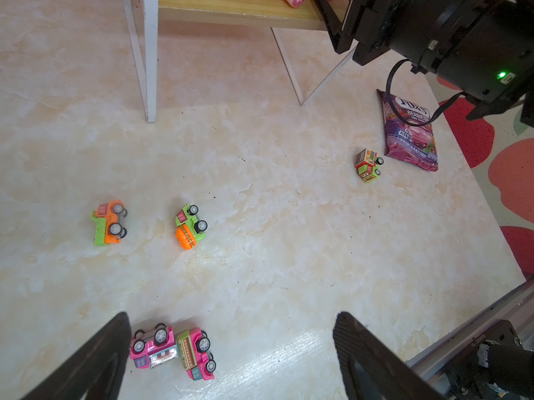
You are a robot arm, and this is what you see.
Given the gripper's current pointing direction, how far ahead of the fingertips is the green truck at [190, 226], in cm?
Roughly 18.0 cm ahead of the tips.
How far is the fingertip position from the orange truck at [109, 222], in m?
approx 0.218 m
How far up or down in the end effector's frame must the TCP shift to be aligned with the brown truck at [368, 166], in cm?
In gripper coordinates, the vertical correction needed to align with the brown truck at [368, 166] is 5.9 cm down.
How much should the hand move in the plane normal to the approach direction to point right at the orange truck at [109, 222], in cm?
It's 13.9 cm to the left and 5.7 cm down.
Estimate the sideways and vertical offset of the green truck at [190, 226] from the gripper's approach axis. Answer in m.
Aligning the claw with the green truck at [190, 226] in the gripper frame takes 0.053 m to the left and 0.078 m down.
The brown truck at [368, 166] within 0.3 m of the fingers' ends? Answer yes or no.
no
